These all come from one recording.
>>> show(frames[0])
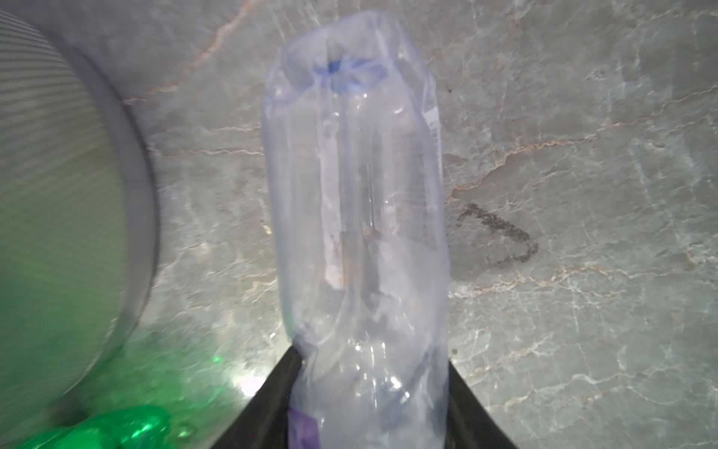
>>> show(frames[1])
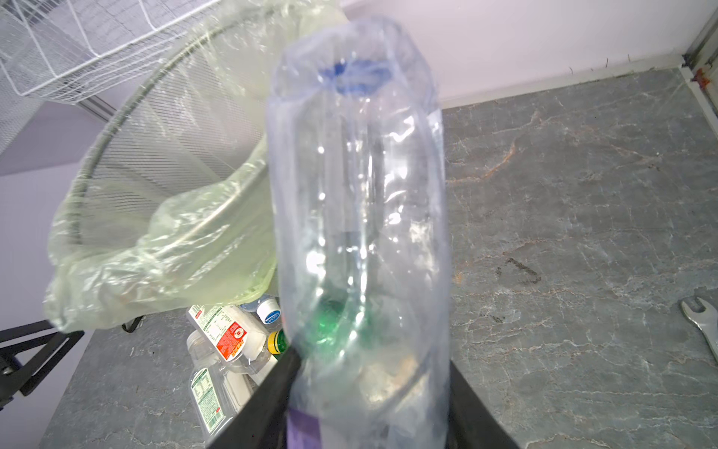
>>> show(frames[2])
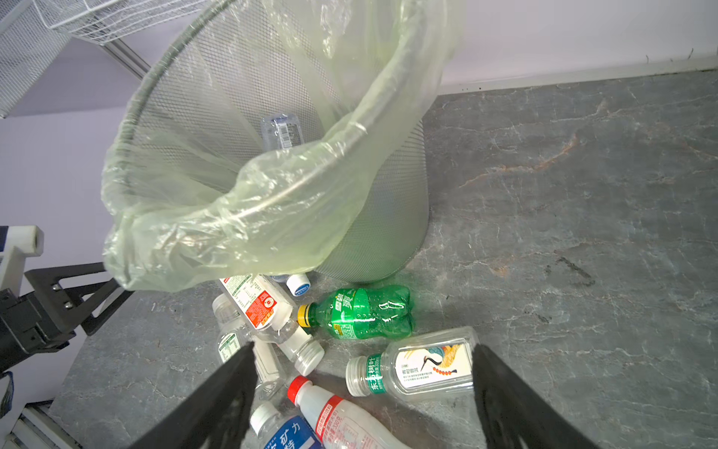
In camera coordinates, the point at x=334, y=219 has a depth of 6.2 inches.
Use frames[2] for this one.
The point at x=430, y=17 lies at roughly 5.8 inches from the camera.
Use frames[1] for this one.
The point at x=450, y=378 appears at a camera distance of 3.1 inches.
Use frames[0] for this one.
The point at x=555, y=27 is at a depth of 4.6 inches.
